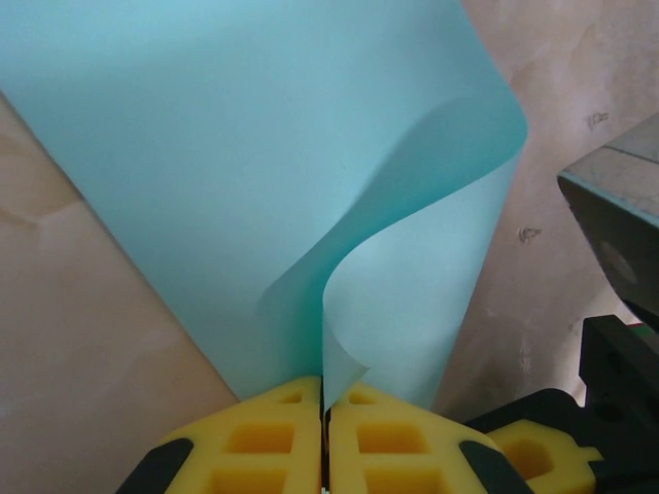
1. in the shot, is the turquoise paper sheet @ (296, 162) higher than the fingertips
yes
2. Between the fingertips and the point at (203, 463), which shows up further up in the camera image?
the fingertips
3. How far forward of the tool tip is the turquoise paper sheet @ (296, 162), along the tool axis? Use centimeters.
about 1.2 centimeters
